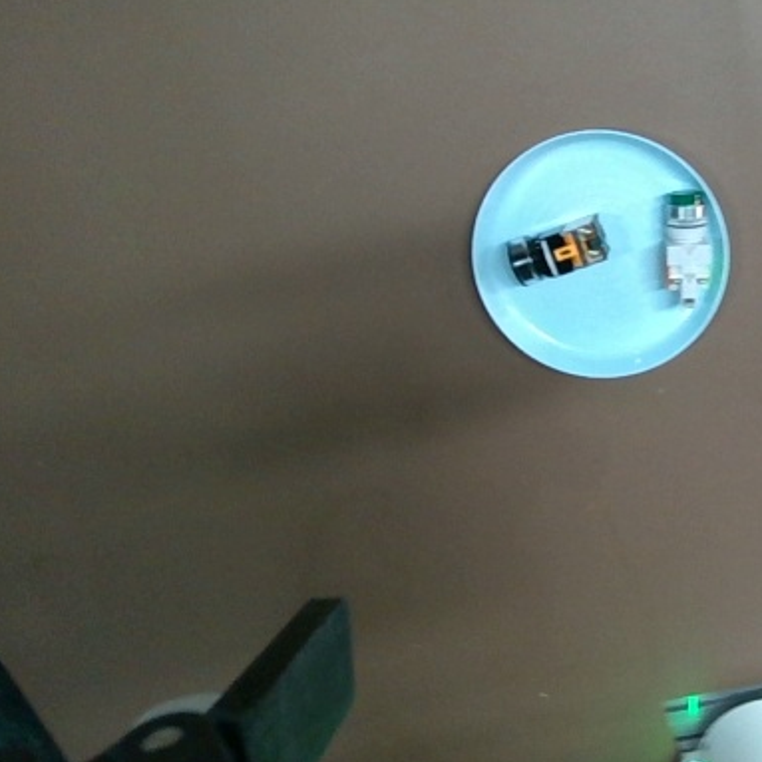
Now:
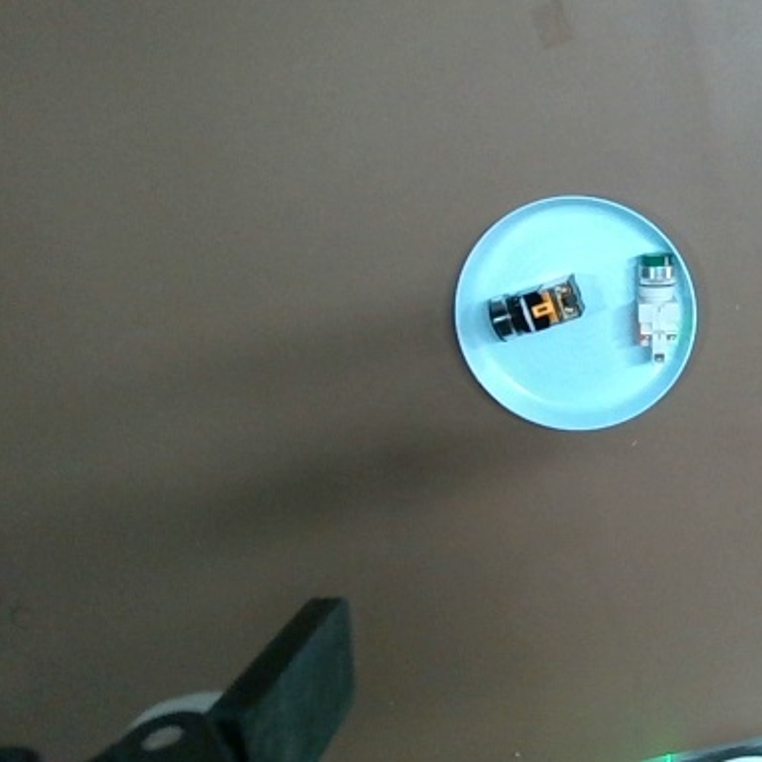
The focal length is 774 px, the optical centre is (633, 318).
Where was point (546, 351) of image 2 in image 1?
[568, 295]
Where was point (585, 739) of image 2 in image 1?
[611, 680]
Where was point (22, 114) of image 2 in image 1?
[0, 44]
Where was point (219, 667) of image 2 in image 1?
[244, 613]
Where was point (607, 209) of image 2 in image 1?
[634, 144]
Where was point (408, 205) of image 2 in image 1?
[420, 141]
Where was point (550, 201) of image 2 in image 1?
[572, 136]
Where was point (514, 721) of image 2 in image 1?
[539, 664]
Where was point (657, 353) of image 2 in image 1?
[686, 297]
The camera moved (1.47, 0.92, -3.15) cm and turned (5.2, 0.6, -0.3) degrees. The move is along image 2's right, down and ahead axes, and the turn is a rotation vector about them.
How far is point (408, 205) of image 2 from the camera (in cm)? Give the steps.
In image 1: (420, 141)
Lens distortion: small
Corrected for the turn = (420, 141) rotated by (-5.2, -0.6, 0.3) degrees = (416, 212)
Parallax in x = 416 - 408 = 8 px, too small to triangulate
Depth by eye ~ 58.9 cm
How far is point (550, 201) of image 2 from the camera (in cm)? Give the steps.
In image 1: (572, 136)
Lens distortion: small
Corrected for the turn = (572, 136) rotated by (-5.2, -0.6, 0.3) degrees = (566, 208)
Parallax in x = 566 - 550 = 16 px
Pixels from centre = 566 - 633 = -67 px
Depth = (focal length * move right - pixels from centre * move ahead) / parallax = (774 * 1.47 - (-67) * (-3.15)) / 16 = (1137.78 - 211.05) / 16 = 926.73 / 16 = 57.9 cm
